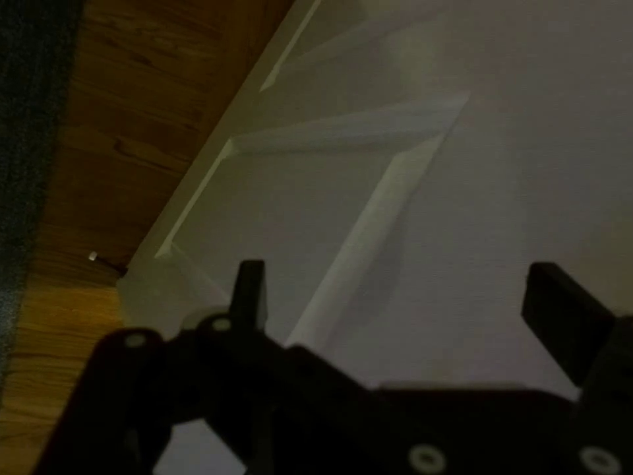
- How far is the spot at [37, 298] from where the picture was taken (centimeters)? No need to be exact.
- The estimated depth of the spot at [37, 298] from the camera is 100 cm.
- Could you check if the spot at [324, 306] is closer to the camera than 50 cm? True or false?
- True
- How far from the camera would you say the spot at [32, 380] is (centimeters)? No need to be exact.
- The camera is separated from the spot at [32, 380] by 102 cm.
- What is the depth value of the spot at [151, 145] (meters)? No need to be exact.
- The camera is separated from the spot at [151, 145] by 1.07 m.
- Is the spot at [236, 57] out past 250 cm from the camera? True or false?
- False
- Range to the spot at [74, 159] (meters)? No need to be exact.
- The spot at [74, 159] is at a depth of 1.00 m.
